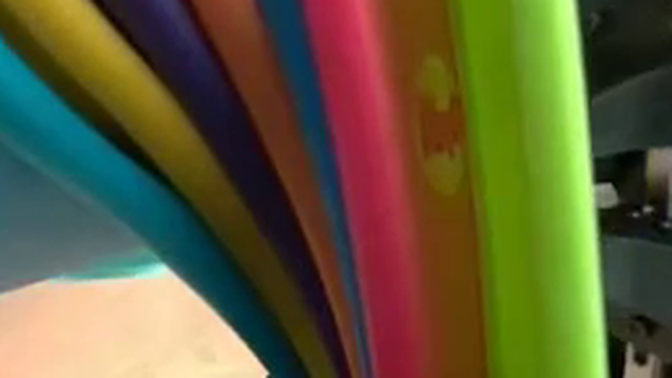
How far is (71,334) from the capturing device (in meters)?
0.232

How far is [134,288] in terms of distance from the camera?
0.260 meters

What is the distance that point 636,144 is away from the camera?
19.8 centimetres

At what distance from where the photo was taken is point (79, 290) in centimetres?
23.8

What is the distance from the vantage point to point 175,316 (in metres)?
0.276

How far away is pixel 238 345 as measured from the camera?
30.8 centimetres
